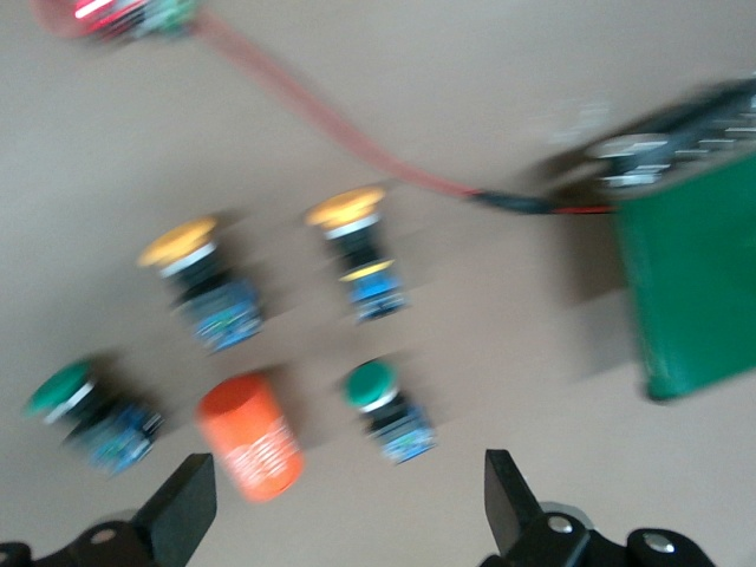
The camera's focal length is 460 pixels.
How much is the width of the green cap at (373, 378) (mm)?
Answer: 39 mm.
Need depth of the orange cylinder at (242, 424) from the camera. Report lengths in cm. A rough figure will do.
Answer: 31 cm.
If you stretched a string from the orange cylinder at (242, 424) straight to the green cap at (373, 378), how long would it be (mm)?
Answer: 95 mm.
